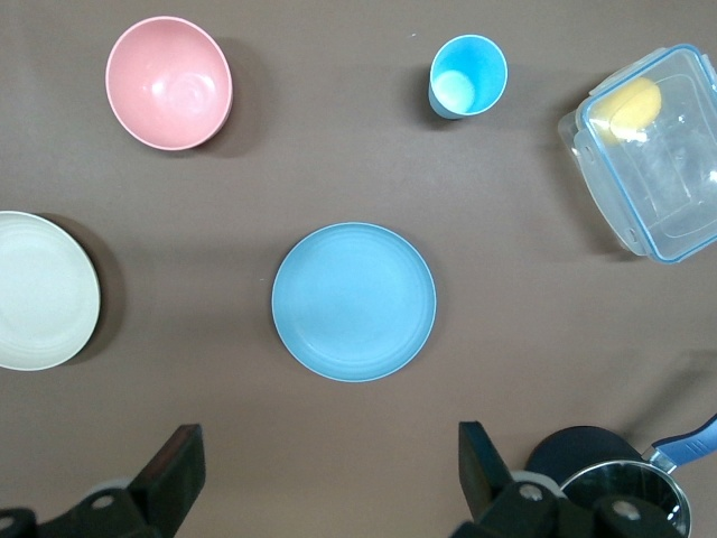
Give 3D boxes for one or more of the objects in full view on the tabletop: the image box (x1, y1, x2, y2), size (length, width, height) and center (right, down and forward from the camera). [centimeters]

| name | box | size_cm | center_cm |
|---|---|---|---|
| pink bowl | [105, 17, 233, 150] | [13.2, 12.9, 4.6] | [-20.9, -20.6, 49.2] |
| blue cup | [429, 35, 508, 120] | [7.9, 7.5, 7.4] | [11.0, -20.4, 47.4] |

